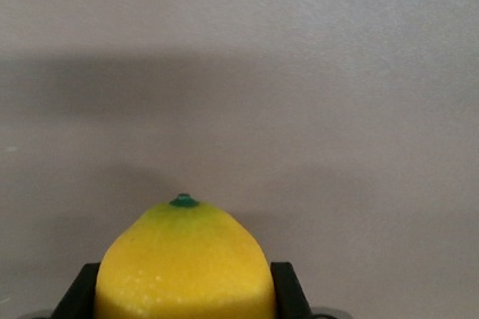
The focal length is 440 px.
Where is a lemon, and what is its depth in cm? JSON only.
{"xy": [185, 310], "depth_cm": 11.3}
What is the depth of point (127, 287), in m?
0.119
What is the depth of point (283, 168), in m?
0.207
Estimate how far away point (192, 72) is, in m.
0.200
